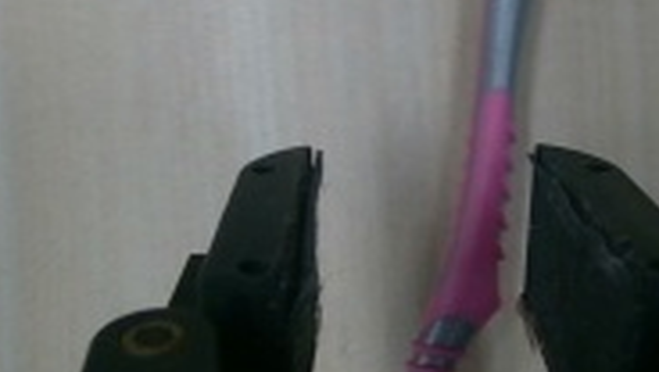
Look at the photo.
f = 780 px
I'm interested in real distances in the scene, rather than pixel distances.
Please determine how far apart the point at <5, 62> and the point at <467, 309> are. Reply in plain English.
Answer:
The direct distance between the point at <5, 62> and the point at <467, 309> works out to 3.8 inches.
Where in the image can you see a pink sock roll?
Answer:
I can't see the pink sock roll here.
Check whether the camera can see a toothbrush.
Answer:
Yes.
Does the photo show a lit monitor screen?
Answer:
No.
